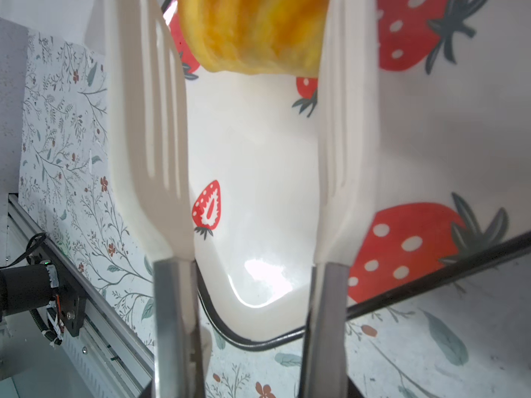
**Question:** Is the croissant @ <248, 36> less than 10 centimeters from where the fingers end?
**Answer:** Nope.

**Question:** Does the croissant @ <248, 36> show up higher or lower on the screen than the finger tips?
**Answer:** Higher.

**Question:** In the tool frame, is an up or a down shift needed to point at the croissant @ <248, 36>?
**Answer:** Up.

